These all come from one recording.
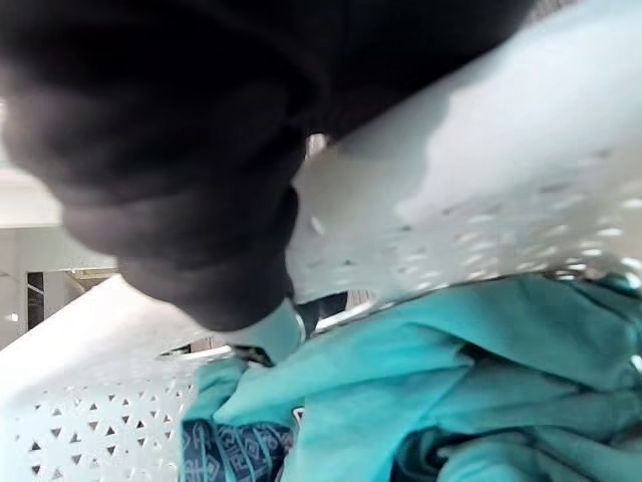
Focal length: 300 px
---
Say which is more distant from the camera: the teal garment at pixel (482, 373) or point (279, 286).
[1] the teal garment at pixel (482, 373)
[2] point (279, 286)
[1]

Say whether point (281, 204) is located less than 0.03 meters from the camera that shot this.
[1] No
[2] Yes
[1]

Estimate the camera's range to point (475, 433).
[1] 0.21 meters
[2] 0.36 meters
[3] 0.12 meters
[3]

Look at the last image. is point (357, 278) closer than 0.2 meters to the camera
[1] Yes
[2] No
[1]

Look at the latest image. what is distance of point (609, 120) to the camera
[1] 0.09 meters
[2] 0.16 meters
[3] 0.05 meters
[3]

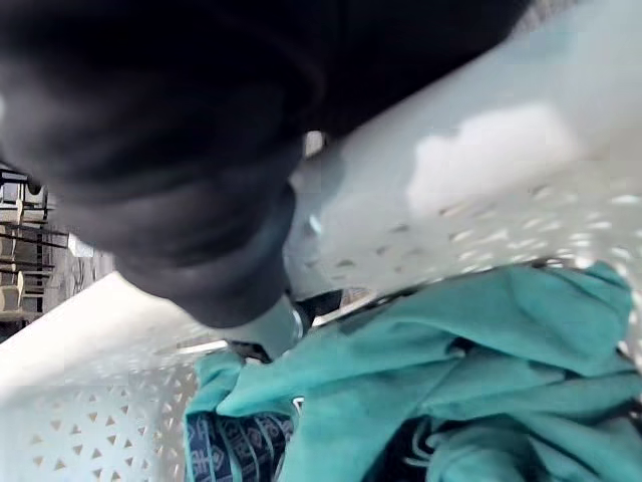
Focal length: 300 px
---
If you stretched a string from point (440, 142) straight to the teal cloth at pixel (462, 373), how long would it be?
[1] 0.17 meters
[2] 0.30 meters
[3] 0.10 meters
[3]

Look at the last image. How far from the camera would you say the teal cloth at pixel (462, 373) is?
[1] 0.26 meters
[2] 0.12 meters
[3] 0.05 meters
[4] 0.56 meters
[2]

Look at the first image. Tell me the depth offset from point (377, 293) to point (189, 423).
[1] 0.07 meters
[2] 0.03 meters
[1]

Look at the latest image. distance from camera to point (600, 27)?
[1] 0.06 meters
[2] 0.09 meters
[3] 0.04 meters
[3]

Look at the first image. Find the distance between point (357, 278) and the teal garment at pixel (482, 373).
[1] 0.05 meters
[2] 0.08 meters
[2]

